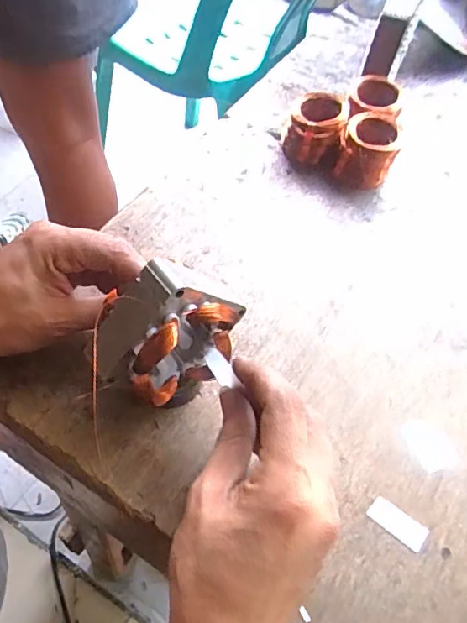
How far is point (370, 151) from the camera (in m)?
0.429
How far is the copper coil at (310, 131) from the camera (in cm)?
46.3
